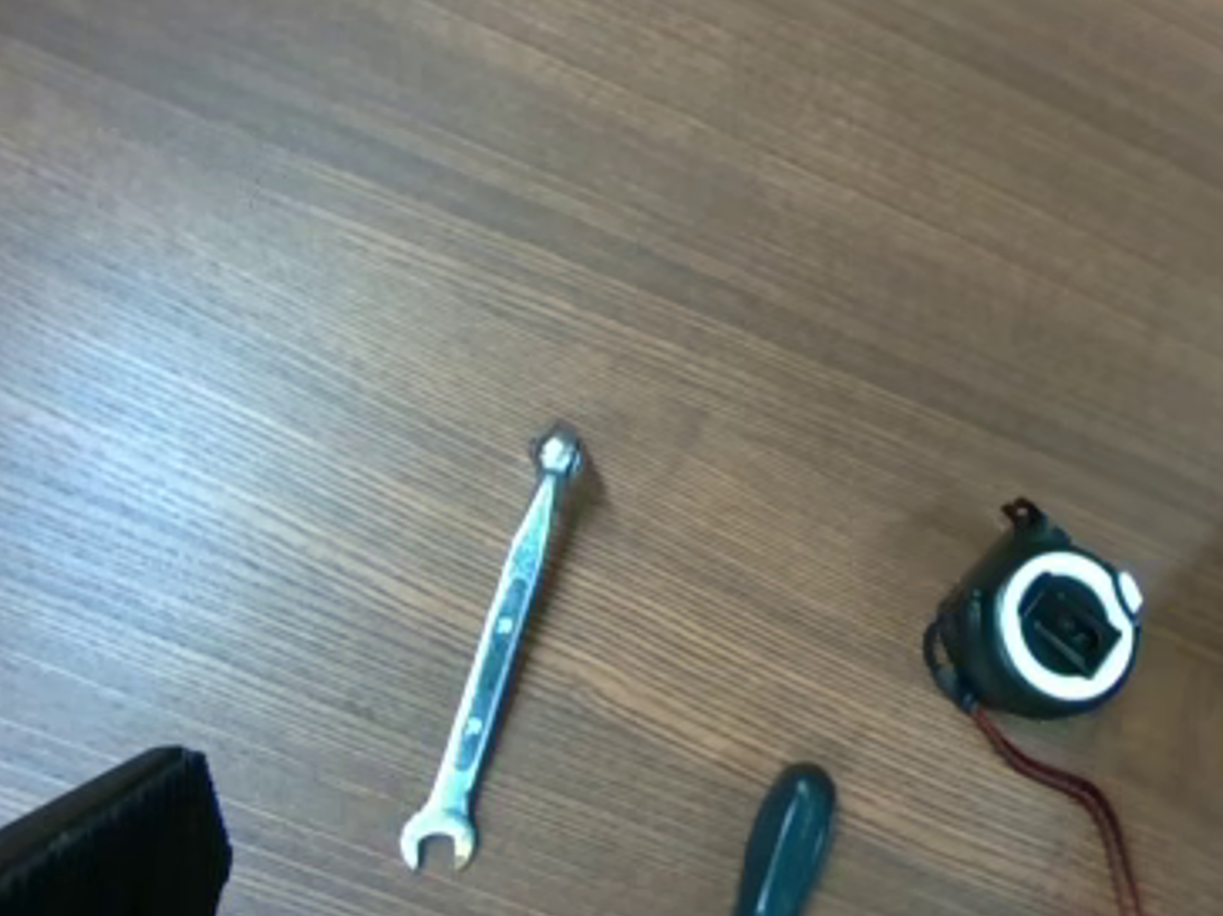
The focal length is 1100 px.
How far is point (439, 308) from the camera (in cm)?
34.8
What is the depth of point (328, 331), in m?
0.338
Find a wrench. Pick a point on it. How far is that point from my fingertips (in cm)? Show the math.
Where the fingertips would meet: pixel (733, 801), depth ≈ 9.5 cm
Wrench: pixel (443, 820), depth ≈ 30.4 cm
Ahead = object depth - fingertip depth = 30.4 - 9.5 = 20.9 cm
Right of the fingertips ≈ -8.3 cm
Down from the fingertips ≈ 7.9 cm
Straight-line distance = √(ahead² + right² + down²) = √(20.9² + (-8.3)² + 7.9²) = 23.8 cm
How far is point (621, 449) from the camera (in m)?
0.350
